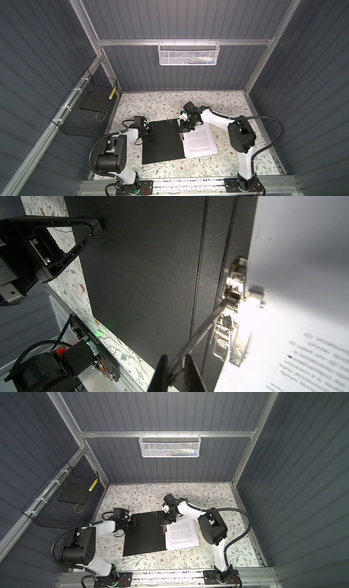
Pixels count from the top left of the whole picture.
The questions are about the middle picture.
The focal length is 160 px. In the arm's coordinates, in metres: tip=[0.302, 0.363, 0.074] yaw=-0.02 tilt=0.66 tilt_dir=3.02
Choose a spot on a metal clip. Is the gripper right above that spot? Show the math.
Metal clip: at (231, 302)
Where the gripper would land: (178, 359)
Offset right in the picture ≈ 0.013 m
Offset up in the picture ≈ 0.018 m
Picture right, in the arm's axes = (cos(yaw), sin(yaw)) = (cos(-0.02), sin(-0.02)) = (1.000, -0.020)
Picture up, in the arm's axes = (-sin(yaw), cos(yaw)) = (0.020, 1.000)
Move = offset right * picture right + offset up * picture up = 0.013 * (1.000, -0.020) + 0.018 * (0.020, 1.000) = (0.013, 0.018) m
Goal = tip + move = (0.302, 0.363) + (0.013, 0.018) = (0.315, 0.381) m
Length of the move = sqrt(0.013^2 + 0.018^2) = 0.022 m
Lined up (within 0.02 m)? 0.022 >= 0.02, so no
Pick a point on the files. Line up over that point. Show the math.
Files: at (324, 307)
Where the gripper would land: (178, 359)
Offset right in the picture ≈ 0.063 m
Offset up in the picture ≈ 0.031 m
Picture right, in the arm's axes = (cos(yaw), sin(yaw)) = (cos(-0.02), sin(-0.02)) = (1.000, -0.020)
Picture up, in the arm's axes = (-sin(yaw), cos(yaw)) = (0.020, 1.000)
Move = offset right * picture right + offset up * picture up = 0.063 * (1.000, -0.020) + 0.031 * (0.020, 1.000) = (0.064, 0.030) m
Goal = tip + move = (0.302, 0.363) + (0.064, 0.030) = (0.366, 0.393) m
Length of the move = sqrt(0.064^2 + 0.030^2) = 0.071 m
Lined up before moving (within 0.02 m)? 0.071 >= 0.02, so no
